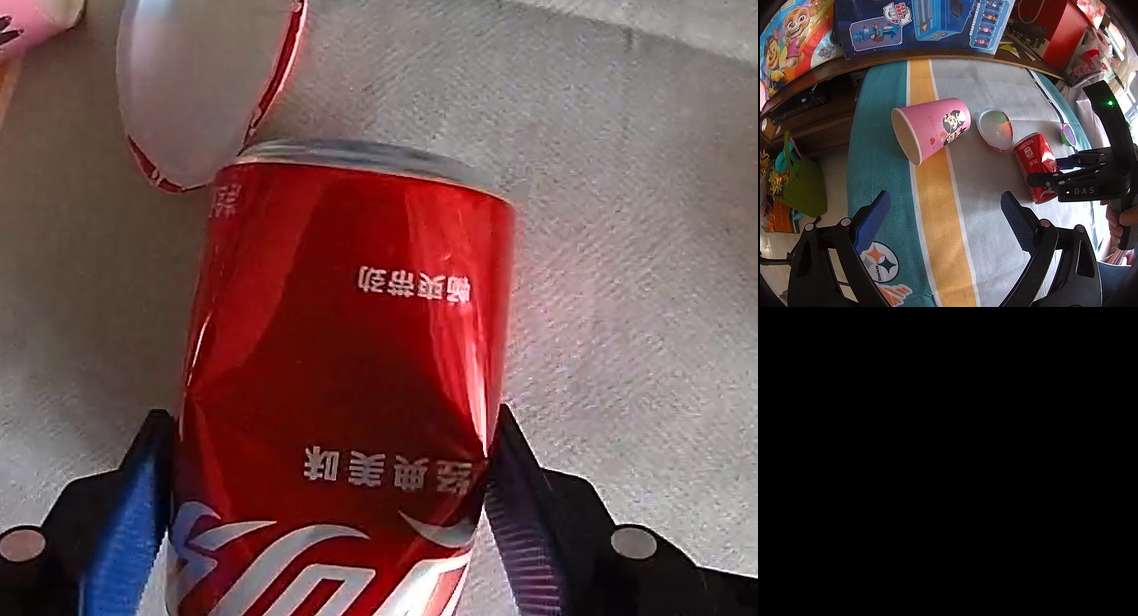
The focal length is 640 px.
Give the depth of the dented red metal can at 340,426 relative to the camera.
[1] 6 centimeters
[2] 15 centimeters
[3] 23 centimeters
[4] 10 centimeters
[4] 10 centimeters
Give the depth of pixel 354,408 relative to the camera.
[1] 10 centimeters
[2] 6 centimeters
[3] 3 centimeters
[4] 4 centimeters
[1] 10 centimeters
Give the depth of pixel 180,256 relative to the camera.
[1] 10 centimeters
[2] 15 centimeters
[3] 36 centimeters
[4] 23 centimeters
[2] 15 centimeters
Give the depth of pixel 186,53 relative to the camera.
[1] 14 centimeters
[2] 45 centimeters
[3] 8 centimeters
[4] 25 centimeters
[1] 14 centimeters
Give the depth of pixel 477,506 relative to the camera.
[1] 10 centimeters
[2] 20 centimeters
[1] 10 centimeters
